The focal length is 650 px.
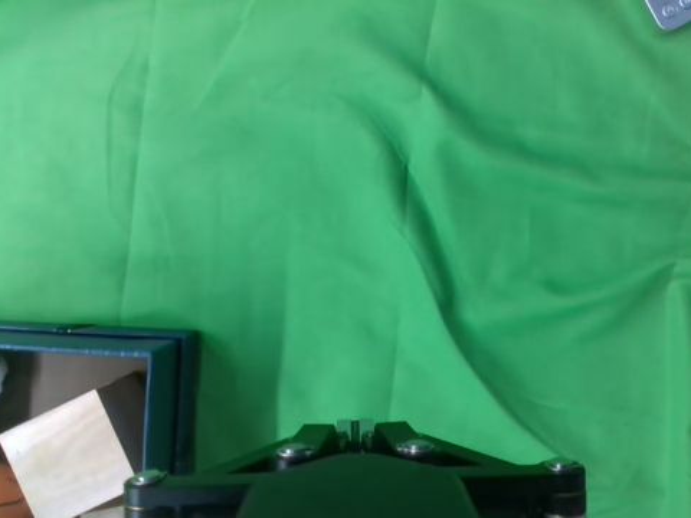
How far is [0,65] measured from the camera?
1.409 feet

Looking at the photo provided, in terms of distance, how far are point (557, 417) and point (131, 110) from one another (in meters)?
0.34

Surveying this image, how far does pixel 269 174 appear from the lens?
42.5 cm

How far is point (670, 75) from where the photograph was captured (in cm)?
41.5

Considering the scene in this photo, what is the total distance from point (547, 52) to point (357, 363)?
0.24m

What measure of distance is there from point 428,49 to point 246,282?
7.57 inches

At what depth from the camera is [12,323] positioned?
41.7 cm

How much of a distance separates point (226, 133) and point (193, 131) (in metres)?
0.02

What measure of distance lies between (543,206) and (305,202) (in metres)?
0.15

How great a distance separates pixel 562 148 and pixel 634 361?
5.70 inches

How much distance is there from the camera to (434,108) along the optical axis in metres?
0.42

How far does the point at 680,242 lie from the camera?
0.41m

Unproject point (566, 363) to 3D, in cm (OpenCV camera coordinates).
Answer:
(14.3, 6.7, 41.6)

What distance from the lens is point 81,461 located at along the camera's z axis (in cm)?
36.2

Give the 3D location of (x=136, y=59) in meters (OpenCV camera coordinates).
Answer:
(-0.136, -0.129, 0.427)

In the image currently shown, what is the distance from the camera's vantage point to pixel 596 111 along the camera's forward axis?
417 millimetres

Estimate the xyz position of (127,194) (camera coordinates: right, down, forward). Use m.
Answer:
(-0.141, -0.042, 0.428)

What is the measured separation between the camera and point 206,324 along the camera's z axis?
1.400ft
